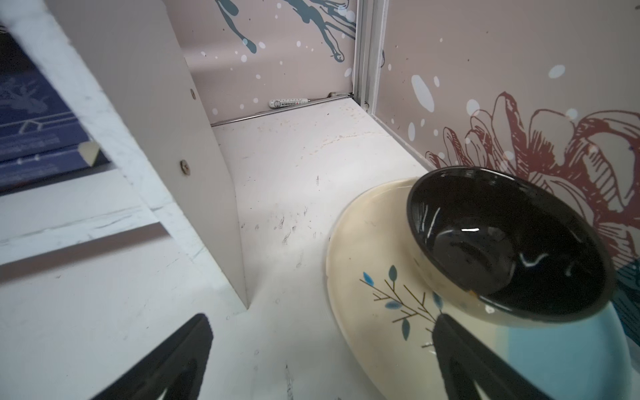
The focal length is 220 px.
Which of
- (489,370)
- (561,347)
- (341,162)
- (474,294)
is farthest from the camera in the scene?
(341,162)

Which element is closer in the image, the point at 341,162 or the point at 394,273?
the point at 394,273

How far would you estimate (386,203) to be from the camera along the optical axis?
251mm

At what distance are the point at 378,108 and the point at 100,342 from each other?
0.51 metres

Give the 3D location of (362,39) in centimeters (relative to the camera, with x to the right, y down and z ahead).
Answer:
(8.0, -28.2, 42.6)

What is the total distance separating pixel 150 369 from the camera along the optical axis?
6.4cm

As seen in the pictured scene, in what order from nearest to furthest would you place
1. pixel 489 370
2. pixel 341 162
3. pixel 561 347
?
1. pixel 489 370
2. pixel 561 347
3. pixel 341 162

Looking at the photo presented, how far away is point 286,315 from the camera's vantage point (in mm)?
181

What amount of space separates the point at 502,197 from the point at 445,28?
228 millimetres

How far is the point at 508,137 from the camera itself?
25.6 centimetres

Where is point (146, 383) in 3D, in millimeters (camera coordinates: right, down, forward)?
(-47, 46, 60)

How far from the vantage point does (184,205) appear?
0.11 metres

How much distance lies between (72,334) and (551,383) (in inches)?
13.33

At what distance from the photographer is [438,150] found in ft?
1.17

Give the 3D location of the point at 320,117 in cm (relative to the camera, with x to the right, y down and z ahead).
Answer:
(0.2, -13.8, 40.7)

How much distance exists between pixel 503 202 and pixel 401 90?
27.6 cm

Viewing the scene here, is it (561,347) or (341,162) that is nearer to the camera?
(561,347)

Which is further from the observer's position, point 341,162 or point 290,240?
point 341,162

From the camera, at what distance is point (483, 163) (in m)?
0.29

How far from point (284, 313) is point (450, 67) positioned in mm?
346

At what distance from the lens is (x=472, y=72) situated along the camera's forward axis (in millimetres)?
275

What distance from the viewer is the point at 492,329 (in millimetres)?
166

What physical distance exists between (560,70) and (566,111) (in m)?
0.04
